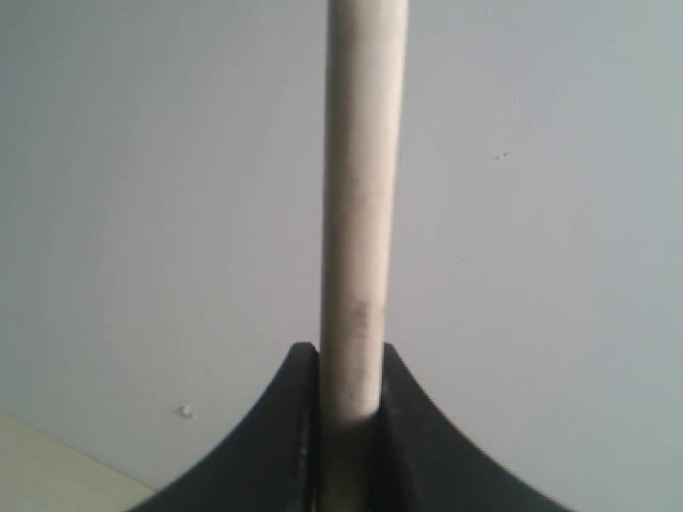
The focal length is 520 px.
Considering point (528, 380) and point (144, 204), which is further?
point (144, 204)

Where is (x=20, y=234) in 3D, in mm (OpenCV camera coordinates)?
(-459, -2, 764)

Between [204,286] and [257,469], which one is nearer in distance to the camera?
[257,469]

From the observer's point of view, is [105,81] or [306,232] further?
[105,81]

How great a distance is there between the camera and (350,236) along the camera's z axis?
0.080 meters

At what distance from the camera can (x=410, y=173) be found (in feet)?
1.805

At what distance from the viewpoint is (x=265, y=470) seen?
0.230 feet

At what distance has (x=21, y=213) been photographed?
2.486 feet

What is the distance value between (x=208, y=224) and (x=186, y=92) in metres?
0.160

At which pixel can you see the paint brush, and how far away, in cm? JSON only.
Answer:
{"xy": [363, 192], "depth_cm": 7.7}

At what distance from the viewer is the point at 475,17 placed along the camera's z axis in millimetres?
509

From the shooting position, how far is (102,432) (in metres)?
0.752

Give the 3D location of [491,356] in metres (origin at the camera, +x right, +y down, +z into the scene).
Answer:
(0.154, 0.124, 0.538)

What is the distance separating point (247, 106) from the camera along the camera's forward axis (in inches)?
23.86

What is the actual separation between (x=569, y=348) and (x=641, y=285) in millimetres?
88

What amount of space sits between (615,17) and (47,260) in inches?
29.62

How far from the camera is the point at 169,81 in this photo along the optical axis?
64.0cm
